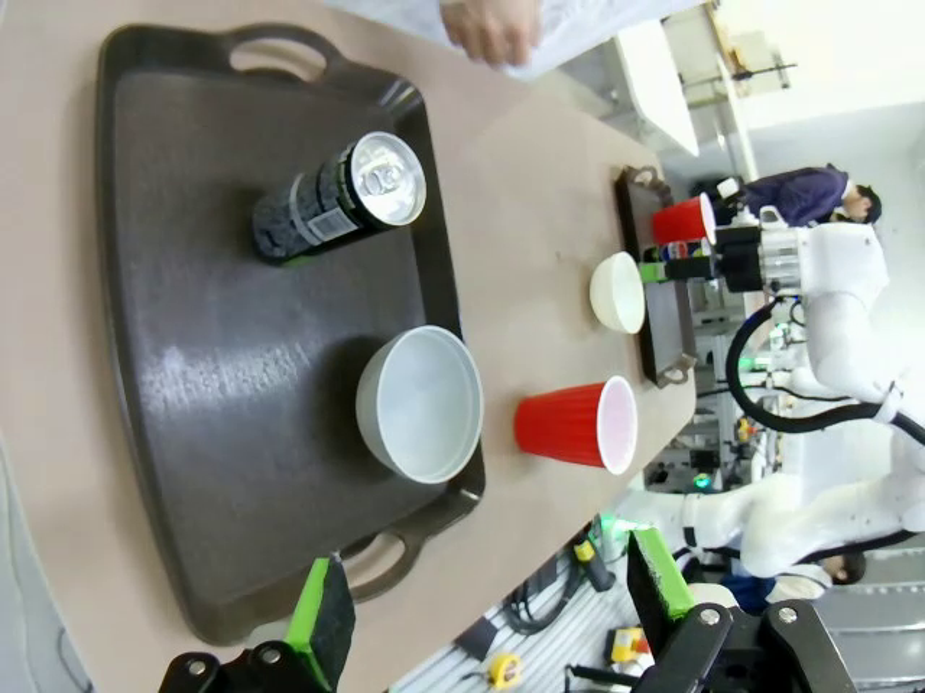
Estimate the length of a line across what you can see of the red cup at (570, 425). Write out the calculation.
True size ~ 12.9 cm
Edges: (515, 425), (636, 425)
Size in the image = 636 - 515 = 121 px
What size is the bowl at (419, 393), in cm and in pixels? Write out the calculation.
True size ~ 12.0 cm
Edges: (402, 334), (439, 483)
Size in the image = sqrt((439 - 402)**2 + (483 - 334)**2) = 154 px
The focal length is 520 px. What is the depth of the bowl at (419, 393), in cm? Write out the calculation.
Depth = focal length * true size / size in the image = 520 * 12.0 / 154 = 40.5 cm
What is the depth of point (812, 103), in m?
2.851
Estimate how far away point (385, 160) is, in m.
0.268
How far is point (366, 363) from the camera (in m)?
0.415
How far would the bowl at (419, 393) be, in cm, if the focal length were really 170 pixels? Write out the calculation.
Depth = focal length * true size / size in the image = 170 * 12.0 / 154 = 13.2 cm
